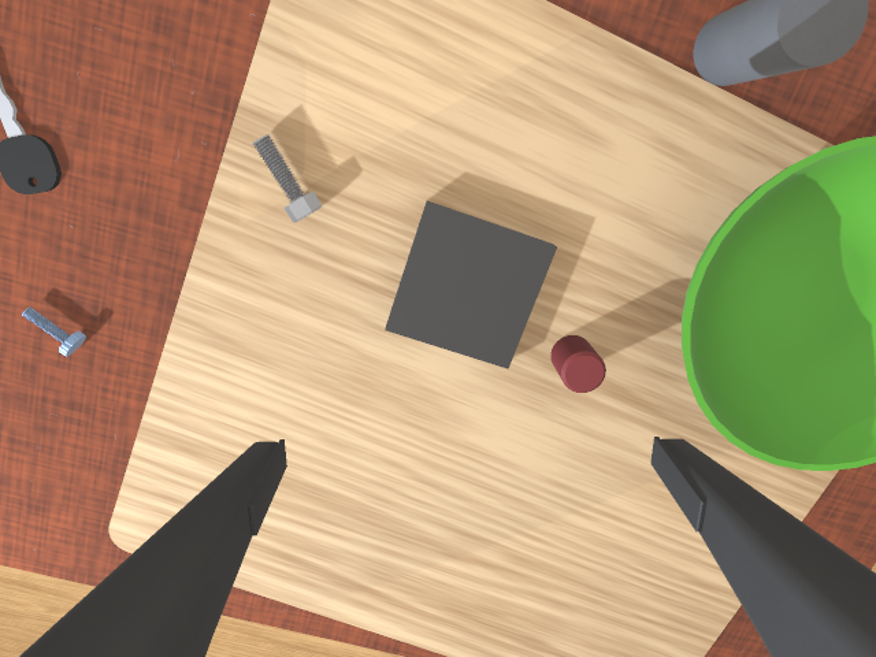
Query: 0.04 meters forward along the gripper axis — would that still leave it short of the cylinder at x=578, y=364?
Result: Yep
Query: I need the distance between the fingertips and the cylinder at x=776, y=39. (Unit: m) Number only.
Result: 0.158
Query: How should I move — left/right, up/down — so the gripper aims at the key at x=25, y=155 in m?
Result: left by 0.177; up by 0.076
